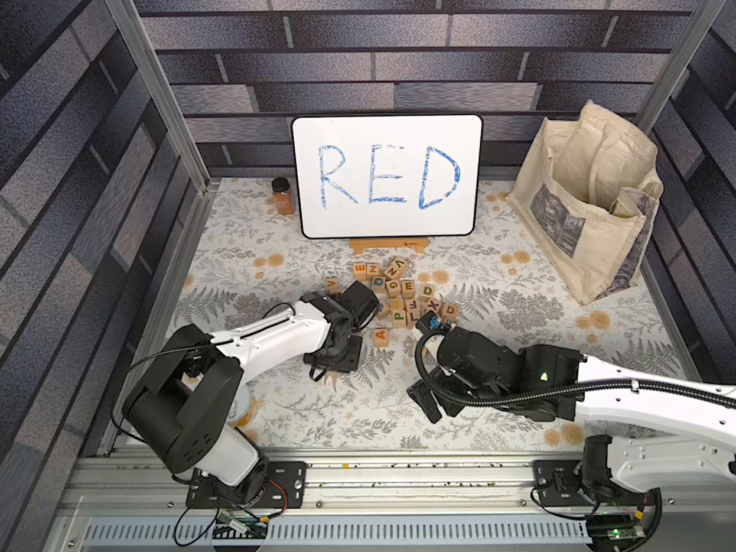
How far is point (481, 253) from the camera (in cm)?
107.6
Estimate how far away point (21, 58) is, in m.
0.645
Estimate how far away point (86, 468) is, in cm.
79.5
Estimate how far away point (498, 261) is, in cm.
106.0
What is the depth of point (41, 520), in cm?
69.8
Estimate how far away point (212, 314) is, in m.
0.969
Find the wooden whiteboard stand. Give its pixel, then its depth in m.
(358, 244), 1.043 m
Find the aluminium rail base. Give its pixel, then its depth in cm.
(715, 512), 76.4 cm
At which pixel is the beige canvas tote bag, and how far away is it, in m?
(586, 187), 1.055 m
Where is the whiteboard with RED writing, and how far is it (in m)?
(358, 176), 0.979 m
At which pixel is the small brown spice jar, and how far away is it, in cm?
(283, 197), 110.3 cm
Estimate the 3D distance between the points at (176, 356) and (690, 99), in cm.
110.7
